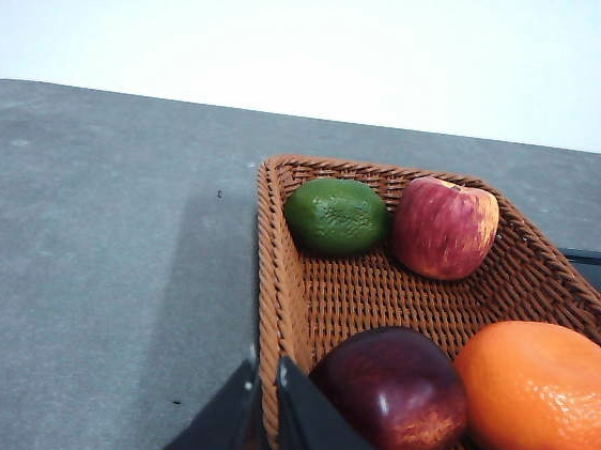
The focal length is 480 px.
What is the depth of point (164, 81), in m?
0.696
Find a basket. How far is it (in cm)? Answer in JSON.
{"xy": [317, 299], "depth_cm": 33.0}
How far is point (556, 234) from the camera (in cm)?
49.5
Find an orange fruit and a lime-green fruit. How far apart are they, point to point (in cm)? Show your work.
Orange fruit: at (530, 374), depth ~ 21.0 cm
Lime-green fruit: at (338, 218), depth ~ 34.5 cm
Offset across the image ~ 10.1 cm
Depth offset = 34.5 - 21.0 = 13.5 cm
Straight-line distance = sqrt(offset across the image**2 + depth offset**2) = sqrt(10.1**2 + 13.5**2) = 16.9 cm
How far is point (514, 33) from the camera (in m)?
0.671
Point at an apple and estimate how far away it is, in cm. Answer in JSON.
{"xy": [390, 382], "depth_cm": 19.5}
